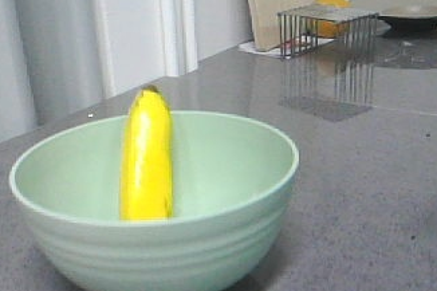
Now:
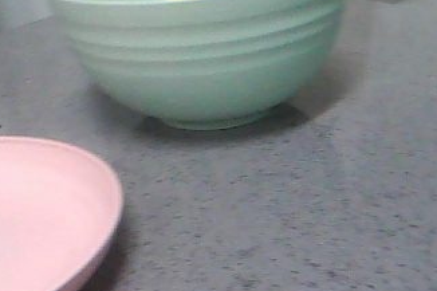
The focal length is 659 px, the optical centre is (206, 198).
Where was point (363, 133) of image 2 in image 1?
out of view
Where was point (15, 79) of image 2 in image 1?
out of view
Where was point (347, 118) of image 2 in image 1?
out of view
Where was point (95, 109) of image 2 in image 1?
[53, 272]
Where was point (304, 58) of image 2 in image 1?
[252, 257]
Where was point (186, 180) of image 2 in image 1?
out of view
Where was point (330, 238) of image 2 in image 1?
out of view
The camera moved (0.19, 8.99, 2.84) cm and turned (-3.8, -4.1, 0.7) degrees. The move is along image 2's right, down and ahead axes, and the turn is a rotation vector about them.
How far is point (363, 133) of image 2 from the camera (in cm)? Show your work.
Same point in image 1: out of view, so can't triangulate
Depth ≈ 40.9 cm
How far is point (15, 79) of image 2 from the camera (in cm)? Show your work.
Same point in image 1: out of view, so can't triangulate
Depth ≈ 57.3 cm
